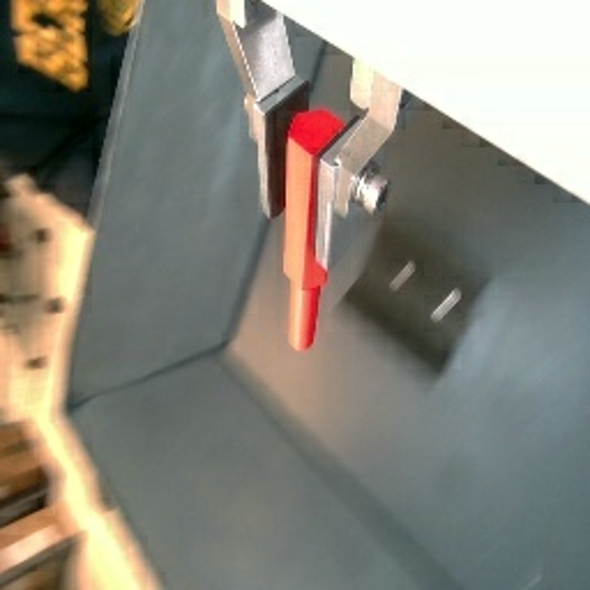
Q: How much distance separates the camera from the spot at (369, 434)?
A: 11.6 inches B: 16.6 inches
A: B
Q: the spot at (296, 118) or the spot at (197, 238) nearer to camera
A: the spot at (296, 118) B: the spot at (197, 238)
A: A
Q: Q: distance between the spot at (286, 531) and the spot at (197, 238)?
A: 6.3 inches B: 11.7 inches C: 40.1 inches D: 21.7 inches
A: B
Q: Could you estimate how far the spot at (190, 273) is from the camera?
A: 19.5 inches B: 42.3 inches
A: A
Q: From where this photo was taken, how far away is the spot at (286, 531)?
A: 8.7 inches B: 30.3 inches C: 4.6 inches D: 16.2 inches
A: D
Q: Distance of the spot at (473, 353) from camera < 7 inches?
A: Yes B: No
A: B
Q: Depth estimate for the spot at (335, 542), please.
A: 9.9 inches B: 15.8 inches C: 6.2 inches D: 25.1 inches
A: B
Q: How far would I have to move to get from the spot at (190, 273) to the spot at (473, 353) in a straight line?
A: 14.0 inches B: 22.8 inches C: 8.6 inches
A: A
